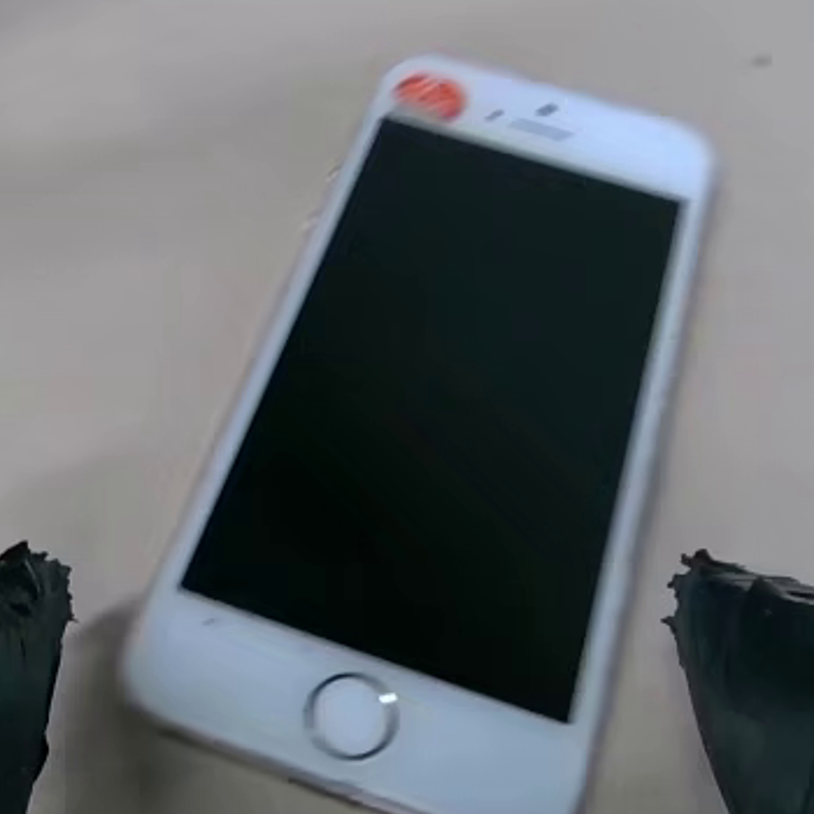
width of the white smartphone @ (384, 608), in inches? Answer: approximately 2.1 inches
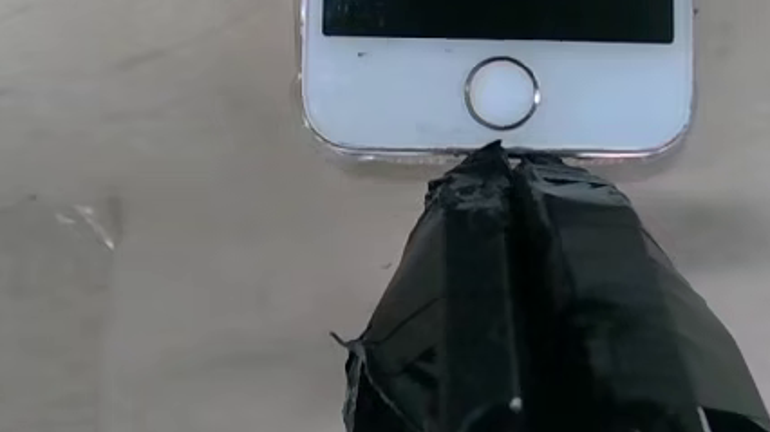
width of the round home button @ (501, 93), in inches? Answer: approximately 0.4 inches
